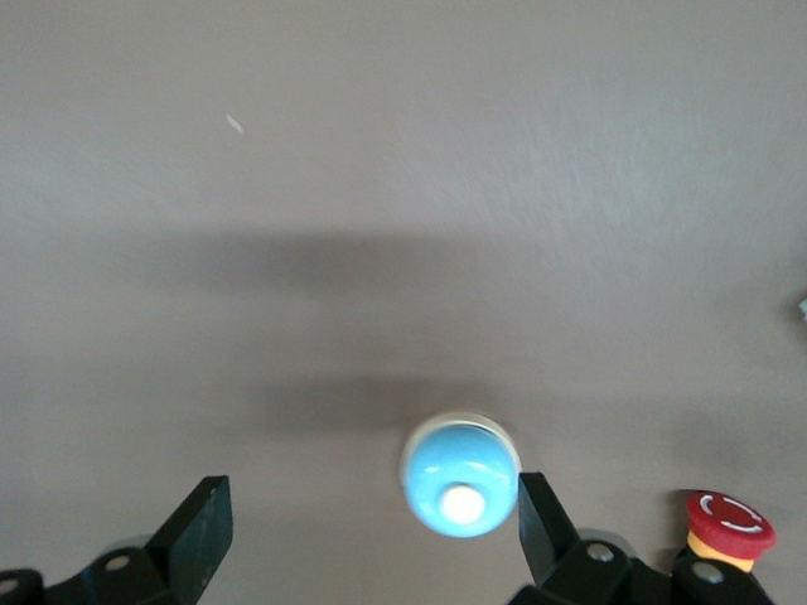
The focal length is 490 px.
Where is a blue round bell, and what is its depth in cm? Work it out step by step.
Location: (460, 466)
Edge pixels: (452, 536), (467, 412)
Apparent size = sqrt((467 - 452)^2 + (536 - 412)^2) = 125 px
Physical size: about 6.3 cm
Distance = focal length * physical size / apparent size = 490 * 6.3 / 125 = 24.7 cm
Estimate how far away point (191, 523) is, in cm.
12.1
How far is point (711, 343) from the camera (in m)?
0.251
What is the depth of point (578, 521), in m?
0.275
